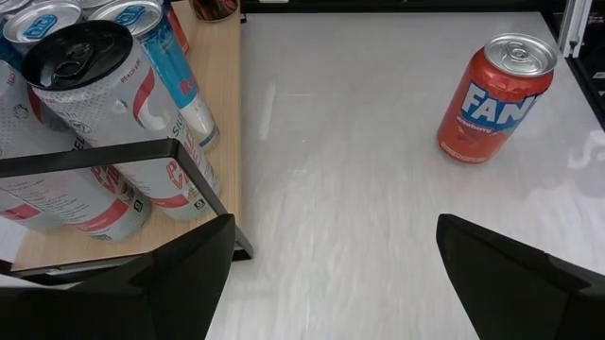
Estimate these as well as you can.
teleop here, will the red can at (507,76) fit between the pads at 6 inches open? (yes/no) Yes
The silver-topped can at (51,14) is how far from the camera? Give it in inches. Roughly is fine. Roughly 8 inches.
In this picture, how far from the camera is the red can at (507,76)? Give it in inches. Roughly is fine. About 10 inches.
